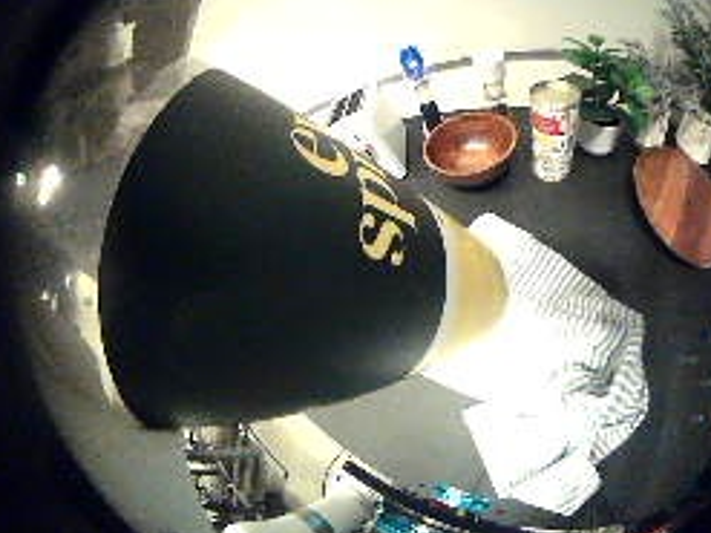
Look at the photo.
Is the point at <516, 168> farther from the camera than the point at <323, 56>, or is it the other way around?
The point at <323, 56> is further.

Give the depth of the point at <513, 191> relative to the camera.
The point at <513, 191> sits about 324 mm away.

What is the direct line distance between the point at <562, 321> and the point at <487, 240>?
Approximately 176 mm.

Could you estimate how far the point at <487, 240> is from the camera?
Approximately 315 mm.

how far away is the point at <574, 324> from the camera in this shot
It's about 189 mm away.

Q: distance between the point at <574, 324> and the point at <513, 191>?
About 267 mm.

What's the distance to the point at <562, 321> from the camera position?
About 202 mm from the camera.

